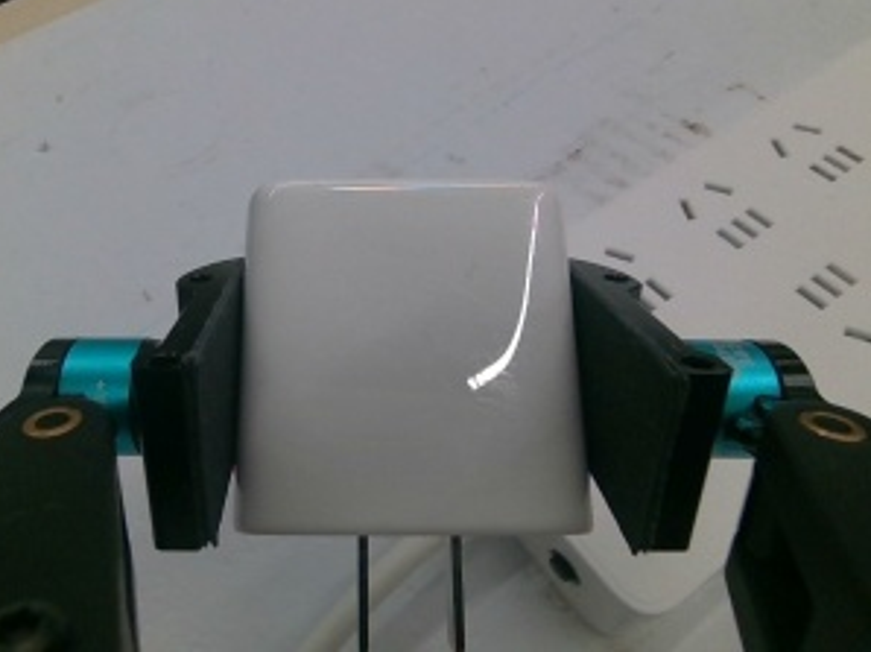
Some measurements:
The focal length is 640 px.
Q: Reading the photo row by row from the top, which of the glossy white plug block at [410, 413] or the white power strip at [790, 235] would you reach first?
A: the white power strip
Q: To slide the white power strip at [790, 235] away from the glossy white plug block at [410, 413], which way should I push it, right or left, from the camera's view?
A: right
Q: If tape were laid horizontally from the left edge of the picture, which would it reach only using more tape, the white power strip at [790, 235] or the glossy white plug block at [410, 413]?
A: the white power strip
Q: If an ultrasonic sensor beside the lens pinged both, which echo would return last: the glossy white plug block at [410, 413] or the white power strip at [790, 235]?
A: the white power strip
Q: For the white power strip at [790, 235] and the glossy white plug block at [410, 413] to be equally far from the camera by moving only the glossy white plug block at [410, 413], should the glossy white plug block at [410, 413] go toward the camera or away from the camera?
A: away from the camera
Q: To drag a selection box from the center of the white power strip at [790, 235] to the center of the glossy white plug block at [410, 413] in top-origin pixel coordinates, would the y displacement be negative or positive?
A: positive
